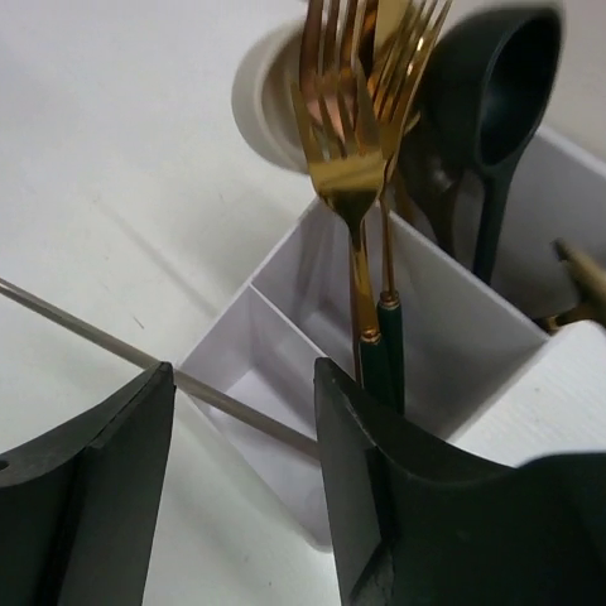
### Tell me whether the black spoon near 490,75 is left or right of the end effector.
For the black spoon near 490,75, it's right.

### Straight-line distance, gripper fingertips to the gold fork near 347,167?
Estimated at 7.3 centimeters.

